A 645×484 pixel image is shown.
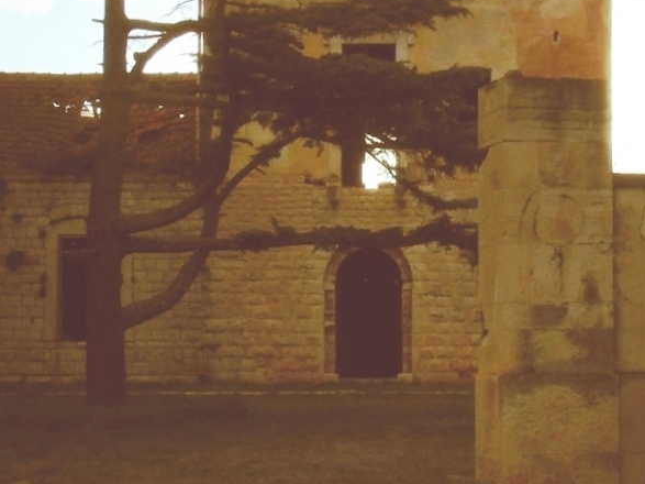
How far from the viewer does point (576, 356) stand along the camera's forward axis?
910cm

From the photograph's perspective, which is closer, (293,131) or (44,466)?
(44,466)

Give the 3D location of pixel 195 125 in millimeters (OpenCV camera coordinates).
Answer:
(-2182, -2007, 26703)

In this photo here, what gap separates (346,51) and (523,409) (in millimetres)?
18908

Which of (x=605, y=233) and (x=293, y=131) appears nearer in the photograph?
(x=605, y=233)

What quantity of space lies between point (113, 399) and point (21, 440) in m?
2.84

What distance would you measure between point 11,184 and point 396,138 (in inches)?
395

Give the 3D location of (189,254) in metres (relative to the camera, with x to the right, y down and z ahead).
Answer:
(-2.26, 0.22, 26.44)

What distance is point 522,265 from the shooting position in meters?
9.10

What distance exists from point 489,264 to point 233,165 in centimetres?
1672

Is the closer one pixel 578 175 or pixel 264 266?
pixel 578 175

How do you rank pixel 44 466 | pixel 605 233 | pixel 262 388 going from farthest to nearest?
pixel 262 388 → pixel 44 466 → pixel 605 233

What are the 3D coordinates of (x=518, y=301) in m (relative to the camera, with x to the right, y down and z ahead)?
(1.18, 0.36, 9.07)

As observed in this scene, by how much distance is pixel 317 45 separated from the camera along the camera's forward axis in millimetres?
27109

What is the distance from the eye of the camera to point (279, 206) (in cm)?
2636

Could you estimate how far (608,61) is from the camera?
27023 mm

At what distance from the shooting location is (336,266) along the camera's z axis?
2677cm

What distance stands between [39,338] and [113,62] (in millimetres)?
7831

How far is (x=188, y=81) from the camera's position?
27.1 m

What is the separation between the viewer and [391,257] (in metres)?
27.4

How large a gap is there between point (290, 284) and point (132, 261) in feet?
8.85

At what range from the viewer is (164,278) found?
86.1ft

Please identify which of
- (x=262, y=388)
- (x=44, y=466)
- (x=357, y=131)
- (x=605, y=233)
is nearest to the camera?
(x=605, y=233)
